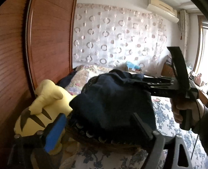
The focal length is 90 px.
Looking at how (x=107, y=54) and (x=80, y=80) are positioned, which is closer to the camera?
(x=80, y=80)

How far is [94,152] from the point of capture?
13.6 centimetres

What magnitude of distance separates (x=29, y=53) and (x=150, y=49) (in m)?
2.096

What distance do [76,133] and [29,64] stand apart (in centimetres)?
54.2

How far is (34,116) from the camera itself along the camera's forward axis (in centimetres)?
26.4

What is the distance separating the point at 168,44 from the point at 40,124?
253.2 cm

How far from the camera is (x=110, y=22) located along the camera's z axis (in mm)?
1563

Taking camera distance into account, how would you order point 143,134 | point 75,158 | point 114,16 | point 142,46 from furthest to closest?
1. point 142,46
2. point 114,16
3. point 75,158
4. point 143,134

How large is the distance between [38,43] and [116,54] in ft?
5.301

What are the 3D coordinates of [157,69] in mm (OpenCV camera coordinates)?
(1302, -386, 1933)

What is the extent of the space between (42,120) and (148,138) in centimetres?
36.4

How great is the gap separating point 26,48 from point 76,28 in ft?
5.404

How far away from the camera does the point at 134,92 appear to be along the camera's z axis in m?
0.215

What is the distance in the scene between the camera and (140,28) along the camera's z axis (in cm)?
155.8

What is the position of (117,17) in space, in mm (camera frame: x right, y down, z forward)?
(313, -1401, 1491)

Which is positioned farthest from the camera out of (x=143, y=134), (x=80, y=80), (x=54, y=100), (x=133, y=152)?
(x=80, y=80)

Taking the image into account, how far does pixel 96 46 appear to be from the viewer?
1.823m

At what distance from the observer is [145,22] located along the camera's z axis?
148.2 centimetres

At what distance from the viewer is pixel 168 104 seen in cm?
31.9

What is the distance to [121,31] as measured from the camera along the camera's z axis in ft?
5.386

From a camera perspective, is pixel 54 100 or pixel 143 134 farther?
pixel 54 100

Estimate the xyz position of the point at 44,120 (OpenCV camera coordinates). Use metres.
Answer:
(-0.235, 0.141, 0.282)

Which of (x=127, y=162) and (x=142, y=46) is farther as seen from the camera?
(x=142, y=46)
